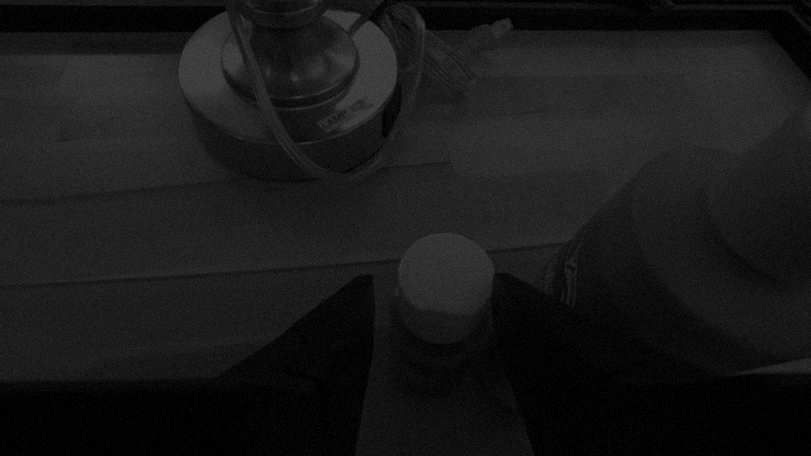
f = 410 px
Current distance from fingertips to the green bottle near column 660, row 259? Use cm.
approximately 5.1 cm
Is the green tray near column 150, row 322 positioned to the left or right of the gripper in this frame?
left
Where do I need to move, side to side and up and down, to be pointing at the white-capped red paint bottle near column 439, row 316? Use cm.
left: 0.1 cm, then down: 0.4 cm
